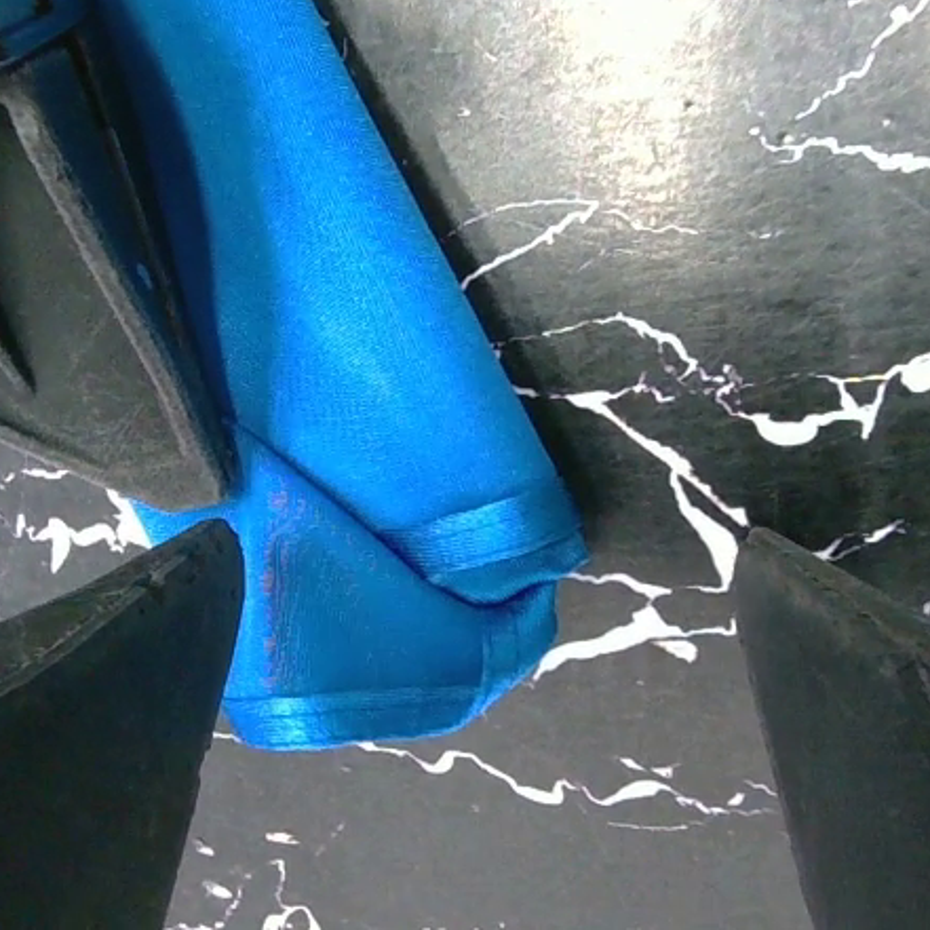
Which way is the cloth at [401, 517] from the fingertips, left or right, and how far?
Left 0.014 meters

